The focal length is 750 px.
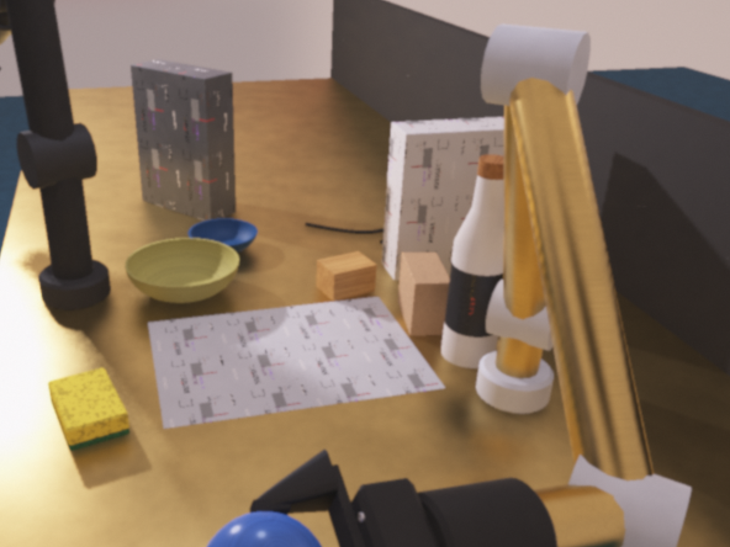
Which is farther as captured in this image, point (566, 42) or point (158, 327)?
point (158, 327)

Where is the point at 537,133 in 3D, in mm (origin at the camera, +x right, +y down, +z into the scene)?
(116, -95, 524)

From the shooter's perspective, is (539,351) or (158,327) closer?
(539,351)

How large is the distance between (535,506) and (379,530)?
0.089 m

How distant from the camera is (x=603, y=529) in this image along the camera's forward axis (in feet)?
1.409

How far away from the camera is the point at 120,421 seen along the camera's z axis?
2.258 feet

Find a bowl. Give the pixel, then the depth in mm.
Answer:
(226,232), 1118 mm

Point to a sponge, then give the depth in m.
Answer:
(88,408), 0.691 m

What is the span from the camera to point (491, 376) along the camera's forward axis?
769mm

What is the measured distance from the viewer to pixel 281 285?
0.995m

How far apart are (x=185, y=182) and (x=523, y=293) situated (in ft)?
2.144

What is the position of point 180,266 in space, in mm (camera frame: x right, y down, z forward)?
(-253, -9, 1005)

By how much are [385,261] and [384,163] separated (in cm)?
47.1

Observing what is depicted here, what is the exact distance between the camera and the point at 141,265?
97.2cm

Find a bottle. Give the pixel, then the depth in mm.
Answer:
(476, 270), 790 mm

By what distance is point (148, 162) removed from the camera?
1.200 m

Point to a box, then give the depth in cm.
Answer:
(185, 137), 113.3 cm

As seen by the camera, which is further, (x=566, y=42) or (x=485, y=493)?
(x=566, y=42)

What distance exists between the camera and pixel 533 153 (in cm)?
52.3

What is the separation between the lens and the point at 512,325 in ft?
2.422

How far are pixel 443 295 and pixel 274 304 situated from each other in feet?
0.712
